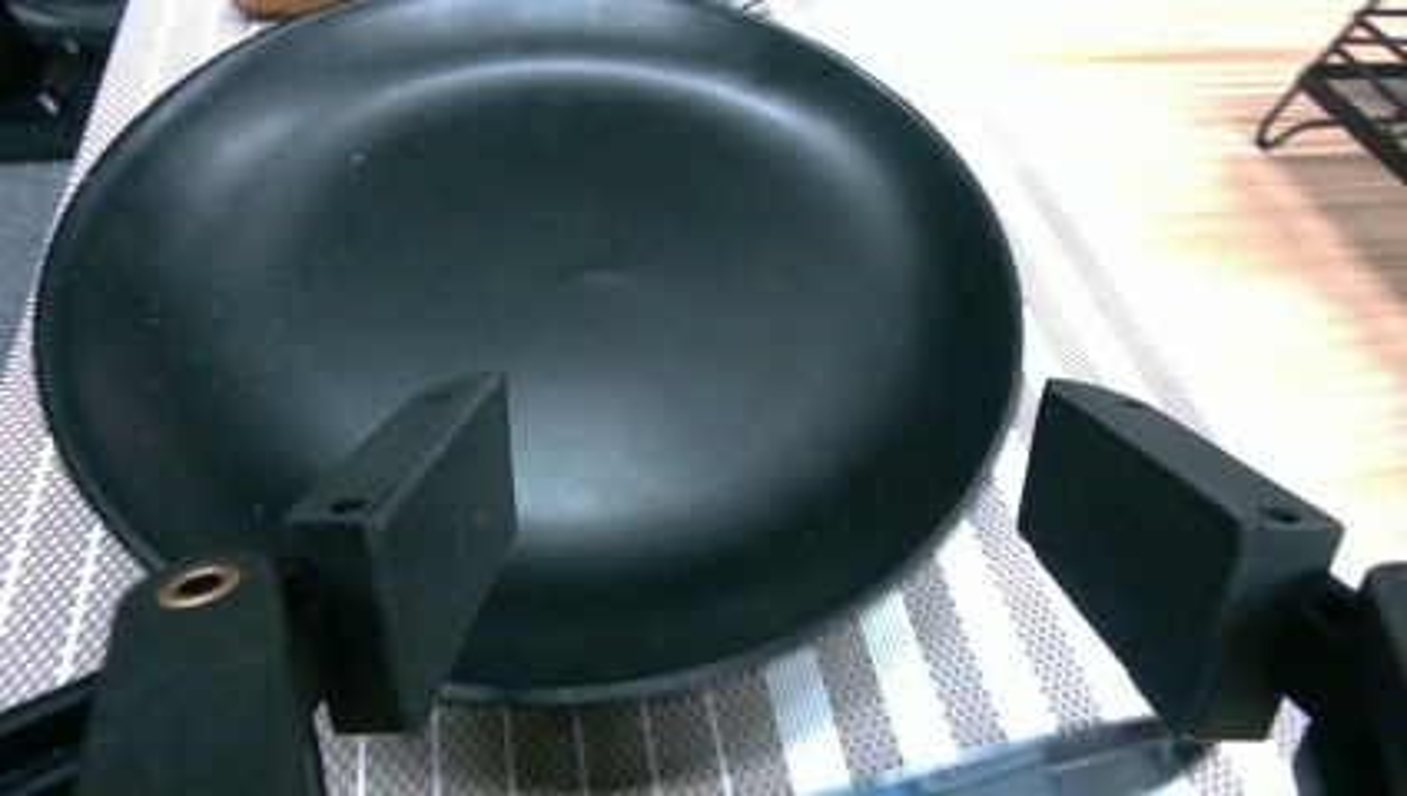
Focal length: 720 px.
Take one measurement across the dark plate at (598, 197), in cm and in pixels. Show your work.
Real size: about 19.8 cm
Opposite edges: (38, 349), (1017, 349)
Size in the image = 1017 - 38 = 979 px
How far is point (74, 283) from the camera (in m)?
0.14
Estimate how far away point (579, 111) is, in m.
0.22
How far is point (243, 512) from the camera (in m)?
0.13
